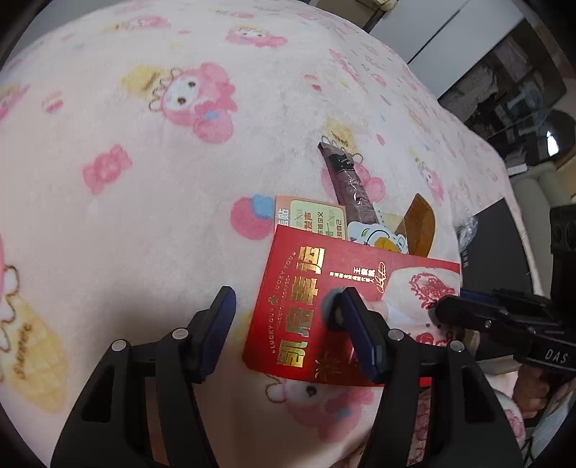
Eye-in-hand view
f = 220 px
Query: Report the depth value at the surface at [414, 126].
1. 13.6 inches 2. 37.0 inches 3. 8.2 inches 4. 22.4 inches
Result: 1.
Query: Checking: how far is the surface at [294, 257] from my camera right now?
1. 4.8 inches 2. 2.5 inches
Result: 1.
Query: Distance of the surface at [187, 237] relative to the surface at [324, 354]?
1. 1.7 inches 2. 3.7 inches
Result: 2.
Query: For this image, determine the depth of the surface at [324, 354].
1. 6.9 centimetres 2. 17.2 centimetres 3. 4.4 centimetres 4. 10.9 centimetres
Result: 4.
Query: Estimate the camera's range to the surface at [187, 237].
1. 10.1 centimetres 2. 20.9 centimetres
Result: 1.
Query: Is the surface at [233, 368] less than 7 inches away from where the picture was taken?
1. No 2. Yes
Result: 2.
